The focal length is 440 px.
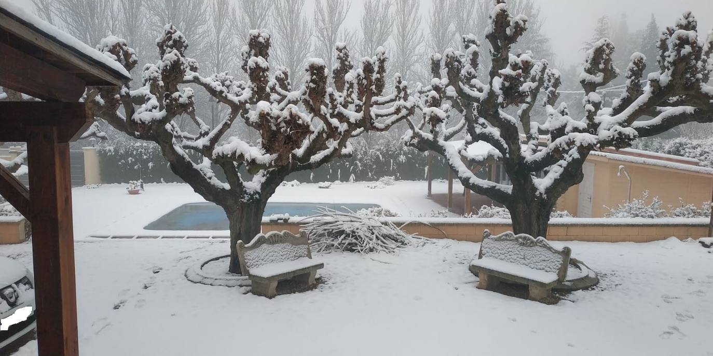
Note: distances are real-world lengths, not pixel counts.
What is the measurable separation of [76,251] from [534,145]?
27.7 ft

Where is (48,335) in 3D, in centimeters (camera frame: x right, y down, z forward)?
(-194, 99, 279)

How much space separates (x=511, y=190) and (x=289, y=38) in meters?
22.8

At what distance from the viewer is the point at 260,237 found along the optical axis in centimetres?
594

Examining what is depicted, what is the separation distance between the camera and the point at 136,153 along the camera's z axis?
21.3m

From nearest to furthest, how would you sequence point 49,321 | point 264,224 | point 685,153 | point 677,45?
point 49,321, point 677,45, point 264,224, point 685,153

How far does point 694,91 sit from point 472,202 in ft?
30.2

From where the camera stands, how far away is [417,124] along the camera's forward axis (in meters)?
30.3

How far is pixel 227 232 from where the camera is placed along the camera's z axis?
978 cm

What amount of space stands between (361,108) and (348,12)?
2473cm

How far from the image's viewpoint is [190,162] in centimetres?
639

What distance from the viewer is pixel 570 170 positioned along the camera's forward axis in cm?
661

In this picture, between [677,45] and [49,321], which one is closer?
[49,321]

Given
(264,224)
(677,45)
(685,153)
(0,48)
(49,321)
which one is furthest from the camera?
(685,153)

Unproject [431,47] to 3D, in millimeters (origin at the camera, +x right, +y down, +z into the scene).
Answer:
(4805, -8380, 28391)

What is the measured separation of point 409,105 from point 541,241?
9.11ft

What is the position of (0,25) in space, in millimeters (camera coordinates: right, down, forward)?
(-1623, -696, 2021)

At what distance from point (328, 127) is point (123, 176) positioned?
61.6 feet

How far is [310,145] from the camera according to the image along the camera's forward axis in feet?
20.9

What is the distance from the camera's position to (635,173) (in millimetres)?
11711

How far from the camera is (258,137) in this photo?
2202 centimetres

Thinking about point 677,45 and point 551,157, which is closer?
point 677,45

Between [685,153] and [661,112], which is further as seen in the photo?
[685,153]
